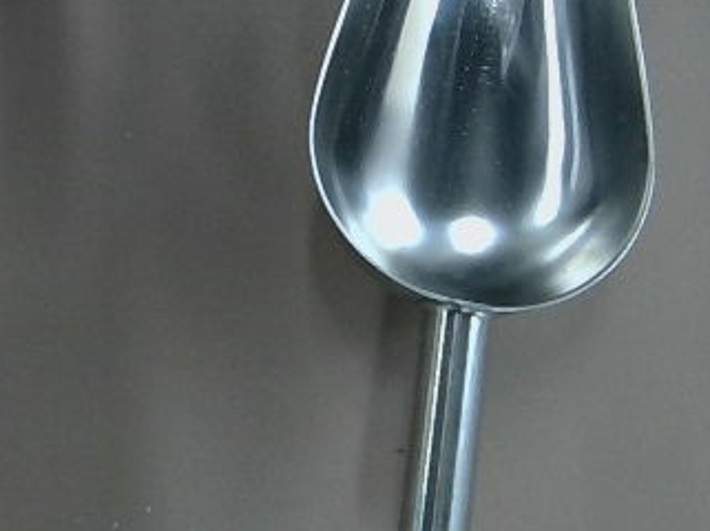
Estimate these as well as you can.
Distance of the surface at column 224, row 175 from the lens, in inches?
It's 12.8 inches away.
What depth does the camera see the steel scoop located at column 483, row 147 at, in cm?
Roughly 31.3 centimeters.
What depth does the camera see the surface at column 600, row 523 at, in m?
The depth is 0.335 meters.
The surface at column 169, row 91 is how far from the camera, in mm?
Somewhere near 322 millimeters.
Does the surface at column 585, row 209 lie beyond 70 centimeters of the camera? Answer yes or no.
No
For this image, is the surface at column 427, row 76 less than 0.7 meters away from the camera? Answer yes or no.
Yes
